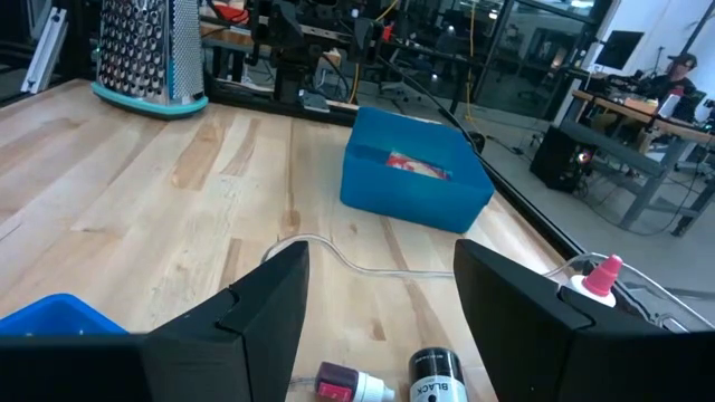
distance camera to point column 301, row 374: 241 mm
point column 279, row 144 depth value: 573 mm
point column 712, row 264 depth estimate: 2638 mm
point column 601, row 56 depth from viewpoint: 3800 mm
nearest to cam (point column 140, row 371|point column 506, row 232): Point column 140, row 371
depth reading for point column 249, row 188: 436 mm
